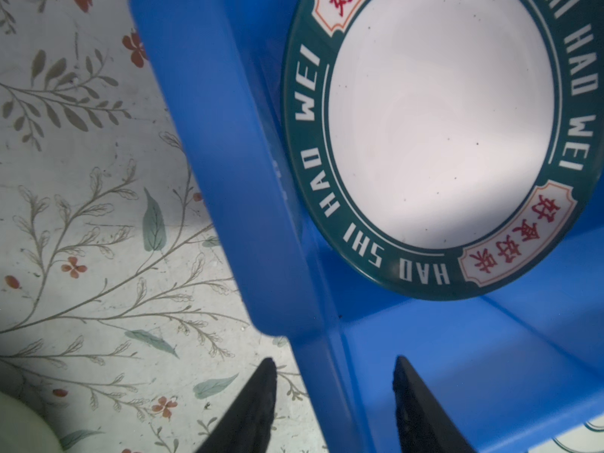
Right now, the blue bin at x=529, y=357 is 96mm from the gripper tips.
